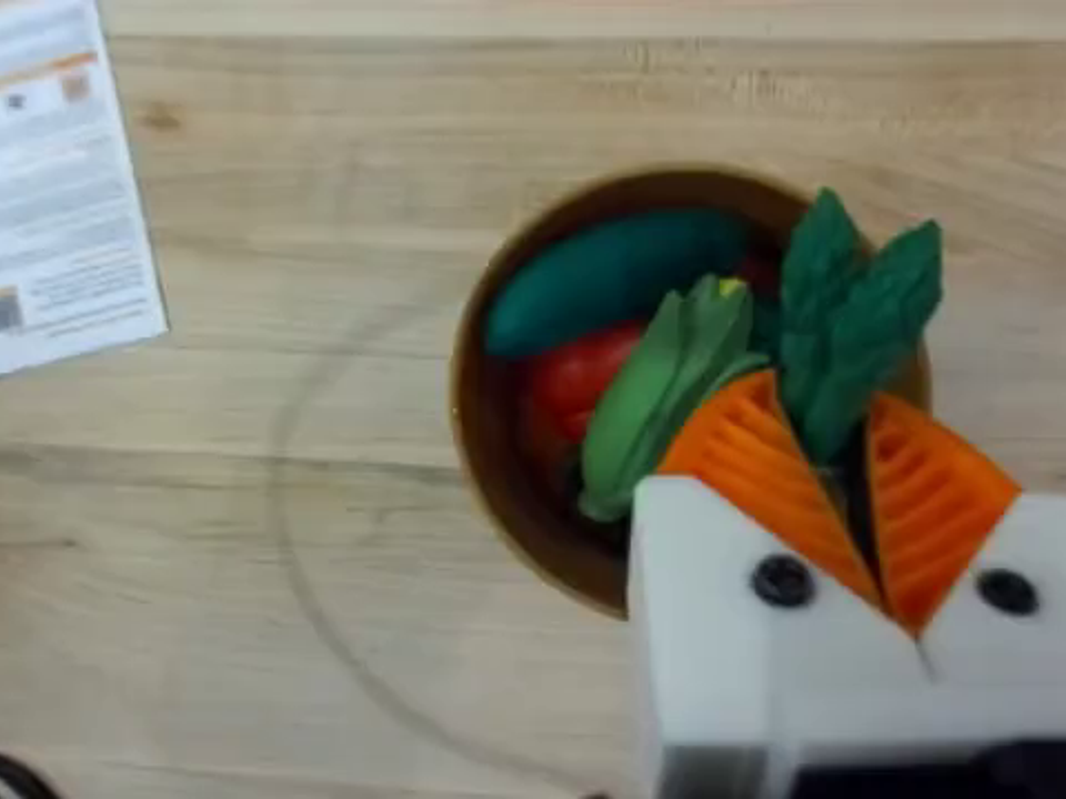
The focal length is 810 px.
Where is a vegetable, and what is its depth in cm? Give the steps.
Location: (596, 280)
Opposite edges: (488, 315), (745, 230)
Span in the image = √((745 - 488)² + (315 - 230)²) = 271 px
Physical span ≈ 9.2 cm
Distance from the camera = focal length · physical span / span in the image = 810 · 9.2 / 271 = 27.5 cm
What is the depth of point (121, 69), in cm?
40.2
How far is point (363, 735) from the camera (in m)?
0.34
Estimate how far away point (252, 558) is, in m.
0.36
